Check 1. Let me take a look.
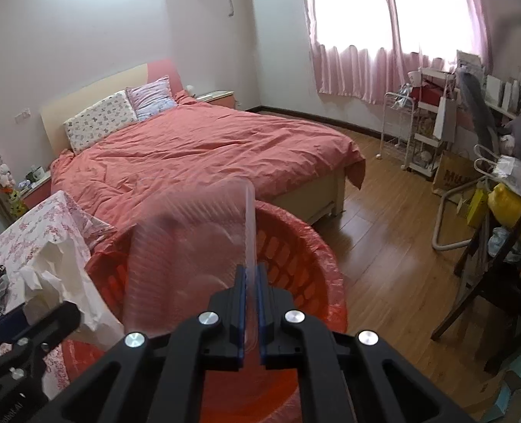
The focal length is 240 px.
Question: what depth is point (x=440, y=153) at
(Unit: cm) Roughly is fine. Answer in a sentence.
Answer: That's 135 cm.

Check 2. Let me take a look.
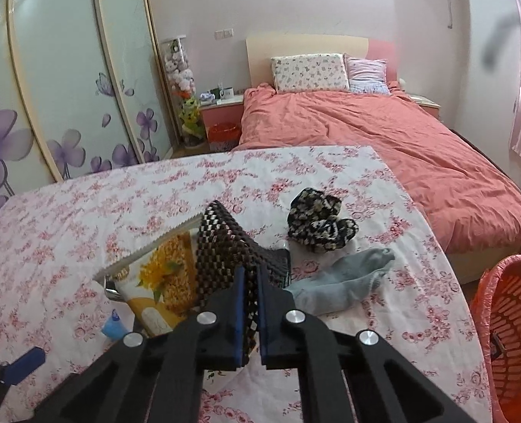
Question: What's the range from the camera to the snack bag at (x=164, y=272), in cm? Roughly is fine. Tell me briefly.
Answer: Close to 15 cm.

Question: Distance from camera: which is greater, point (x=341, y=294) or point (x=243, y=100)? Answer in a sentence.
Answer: Point (x=243, y=100) is more distant.

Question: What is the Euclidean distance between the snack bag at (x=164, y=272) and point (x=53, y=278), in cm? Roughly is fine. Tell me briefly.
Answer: Roughly 25 cm in a straight line.

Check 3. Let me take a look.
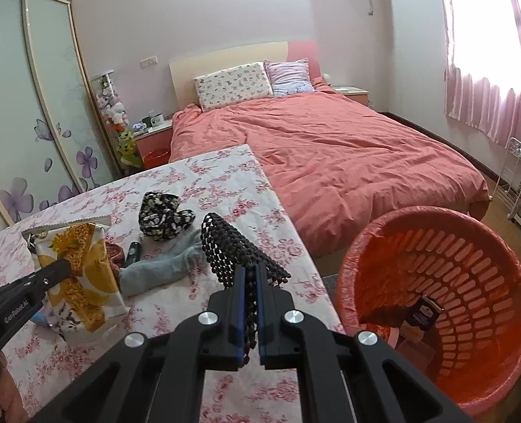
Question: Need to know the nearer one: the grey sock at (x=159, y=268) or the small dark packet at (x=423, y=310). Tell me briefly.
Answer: Should be the grey sock.

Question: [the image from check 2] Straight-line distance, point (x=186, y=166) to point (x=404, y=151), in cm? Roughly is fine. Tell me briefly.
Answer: Somewhere around 102 cm.

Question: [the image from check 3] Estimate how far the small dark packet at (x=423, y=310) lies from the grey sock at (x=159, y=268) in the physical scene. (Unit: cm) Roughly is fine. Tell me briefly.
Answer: Roughly 43 cm in a straight line.

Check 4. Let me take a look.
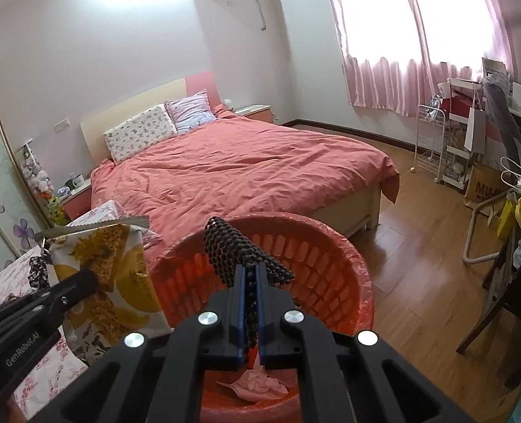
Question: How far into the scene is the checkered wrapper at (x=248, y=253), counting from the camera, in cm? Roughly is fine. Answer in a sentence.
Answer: Its depth is about 14 cm.

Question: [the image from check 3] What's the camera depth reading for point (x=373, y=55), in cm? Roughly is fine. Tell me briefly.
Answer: Approximately 226 cm.

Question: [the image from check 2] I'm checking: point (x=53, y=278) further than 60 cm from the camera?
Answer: No.

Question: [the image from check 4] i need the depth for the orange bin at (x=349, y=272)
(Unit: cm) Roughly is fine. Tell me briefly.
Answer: 24 cm from the camera.

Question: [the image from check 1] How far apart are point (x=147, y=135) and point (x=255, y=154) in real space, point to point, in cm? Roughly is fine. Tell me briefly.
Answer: ~104 cm

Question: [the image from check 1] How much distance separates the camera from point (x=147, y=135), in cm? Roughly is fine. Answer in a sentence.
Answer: Point (x=147, y=135) sits about 152 cm away.

